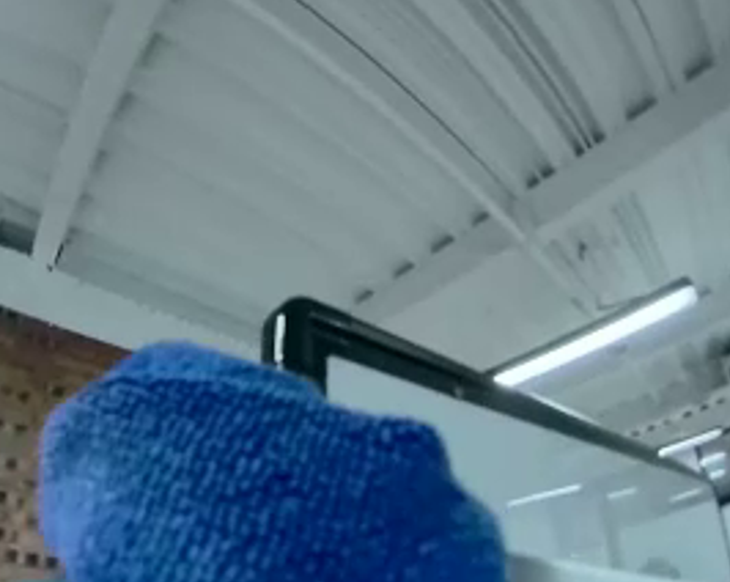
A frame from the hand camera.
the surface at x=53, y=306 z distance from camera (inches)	54
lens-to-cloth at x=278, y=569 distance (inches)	2
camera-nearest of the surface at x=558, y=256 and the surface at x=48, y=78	surface at x=48, y=78
